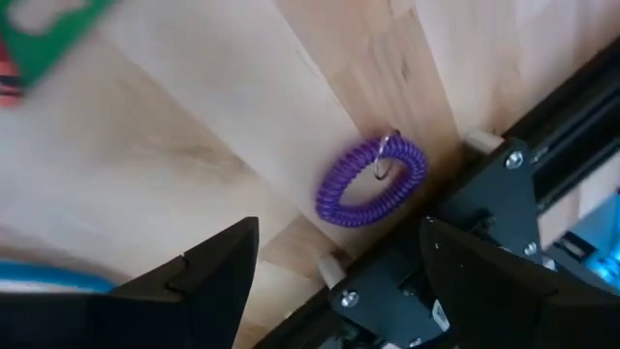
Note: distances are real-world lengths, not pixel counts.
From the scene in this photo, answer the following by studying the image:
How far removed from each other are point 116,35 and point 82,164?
0.04 metres

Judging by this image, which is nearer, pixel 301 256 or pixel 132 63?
pixel 132 63

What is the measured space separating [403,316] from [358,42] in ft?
0.48

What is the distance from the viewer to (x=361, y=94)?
0.415 feet

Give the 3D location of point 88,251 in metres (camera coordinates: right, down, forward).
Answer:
(-0.081, 0.028, 0.114)

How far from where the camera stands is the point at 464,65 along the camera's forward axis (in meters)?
0.14

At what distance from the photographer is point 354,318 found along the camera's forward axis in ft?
0.52

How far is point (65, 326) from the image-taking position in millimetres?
35

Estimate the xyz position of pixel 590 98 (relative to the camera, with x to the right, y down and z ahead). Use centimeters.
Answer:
(15.2, -4.2, 16.9)

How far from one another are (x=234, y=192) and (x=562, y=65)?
18.2 centimetres

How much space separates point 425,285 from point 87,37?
0.17m

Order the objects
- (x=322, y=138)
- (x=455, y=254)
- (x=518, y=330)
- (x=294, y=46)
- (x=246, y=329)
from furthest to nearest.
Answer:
(x=246, y=329) > (x=322, y=138) > (x=294, y=46) > (x=455, y=254) > (x=518, y=330)

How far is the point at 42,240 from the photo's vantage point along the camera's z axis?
0.11 metres

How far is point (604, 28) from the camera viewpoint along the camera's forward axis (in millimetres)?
165

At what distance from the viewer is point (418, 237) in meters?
0.16

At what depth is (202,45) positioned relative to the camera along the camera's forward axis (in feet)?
0.31

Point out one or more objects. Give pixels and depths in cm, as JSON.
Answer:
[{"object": "purple coil", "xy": [370, 181], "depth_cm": 15.4}]

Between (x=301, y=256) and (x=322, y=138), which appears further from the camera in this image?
(x=301, y=256)
